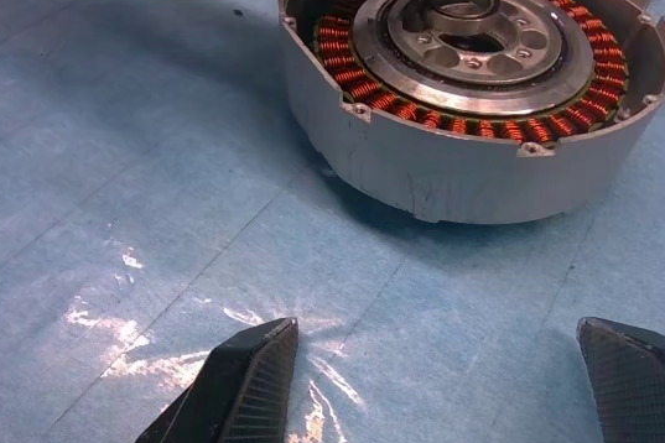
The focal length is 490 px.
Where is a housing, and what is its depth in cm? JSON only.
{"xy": [487, 141], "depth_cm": 9.8}
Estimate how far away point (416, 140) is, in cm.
10.1
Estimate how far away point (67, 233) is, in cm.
12.1
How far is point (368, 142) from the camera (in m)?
0.107
